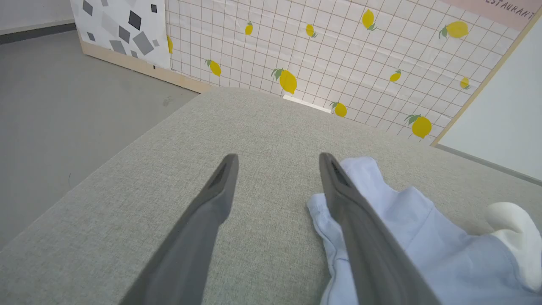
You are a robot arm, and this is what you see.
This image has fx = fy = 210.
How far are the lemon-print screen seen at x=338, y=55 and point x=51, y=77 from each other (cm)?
Straight line: 119.7cm.

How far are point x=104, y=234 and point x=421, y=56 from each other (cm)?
Straight line: 88.9cm.

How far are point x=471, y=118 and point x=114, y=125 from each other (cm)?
Straight line: 144.4cm.

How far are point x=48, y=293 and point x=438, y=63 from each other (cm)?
Straight line: 95.9cm.

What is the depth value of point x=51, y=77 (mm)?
Depth: 859mm.

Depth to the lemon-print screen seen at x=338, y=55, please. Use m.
It's about 0.740m away.

